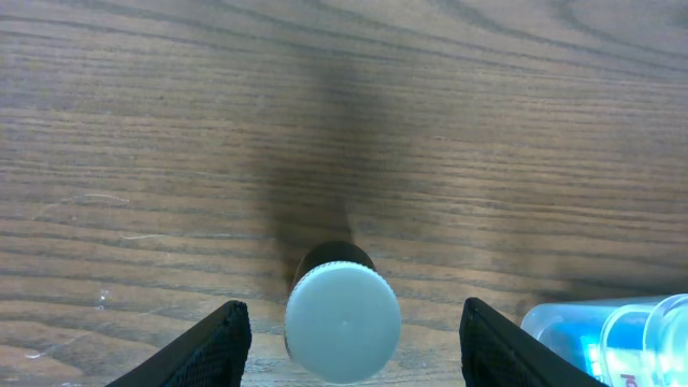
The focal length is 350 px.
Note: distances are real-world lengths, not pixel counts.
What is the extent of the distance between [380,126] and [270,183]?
0.253ft

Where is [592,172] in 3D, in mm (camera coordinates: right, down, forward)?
(163, -14, 229)

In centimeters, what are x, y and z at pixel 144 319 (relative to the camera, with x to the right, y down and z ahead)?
(-10.5, 6.5, 18.0)

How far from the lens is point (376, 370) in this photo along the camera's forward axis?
3.35 inches

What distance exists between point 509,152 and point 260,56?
0.565 ft

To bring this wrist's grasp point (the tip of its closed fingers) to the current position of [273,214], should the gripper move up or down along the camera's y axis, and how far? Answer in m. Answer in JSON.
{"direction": "up", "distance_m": 0.022}

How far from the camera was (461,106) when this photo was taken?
0.231 meters

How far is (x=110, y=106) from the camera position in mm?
206

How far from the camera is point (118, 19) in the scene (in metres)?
0.221

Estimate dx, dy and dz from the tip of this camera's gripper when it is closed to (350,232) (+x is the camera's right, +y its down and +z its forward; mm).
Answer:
(3, -11, 108)

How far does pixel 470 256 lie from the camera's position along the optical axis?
207 mm

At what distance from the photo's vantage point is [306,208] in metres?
0.204

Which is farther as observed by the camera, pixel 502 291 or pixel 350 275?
pixel 502 291

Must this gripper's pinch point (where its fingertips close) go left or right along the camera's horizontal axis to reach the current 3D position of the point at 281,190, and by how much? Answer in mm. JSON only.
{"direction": "left", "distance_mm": 37}

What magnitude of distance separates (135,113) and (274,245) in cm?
11.5

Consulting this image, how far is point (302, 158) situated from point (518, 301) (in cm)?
15.3

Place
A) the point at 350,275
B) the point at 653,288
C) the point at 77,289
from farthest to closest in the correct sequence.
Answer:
the point at 653,288
the point at 77,289
the point at 350,275

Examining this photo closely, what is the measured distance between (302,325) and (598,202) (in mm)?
224

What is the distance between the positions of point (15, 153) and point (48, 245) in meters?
0.058

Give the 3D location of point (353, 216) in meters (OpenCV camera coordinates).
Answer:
(0.004, 0.013, 0.205)

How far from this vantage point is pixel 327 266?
0.296ft

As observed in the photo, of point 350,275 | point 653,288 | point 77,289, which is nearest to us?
point 350,275

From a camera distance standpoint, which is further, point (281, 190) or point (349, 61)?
point (349, 61)

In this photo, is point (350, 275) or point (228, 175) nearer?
point (350, 275)

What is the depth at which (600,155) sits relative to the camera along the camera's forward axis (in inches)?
9.16

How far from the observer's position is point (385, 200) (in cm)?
21.0

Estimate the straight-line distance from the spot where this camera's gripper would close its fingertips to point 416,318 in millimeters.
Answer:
113
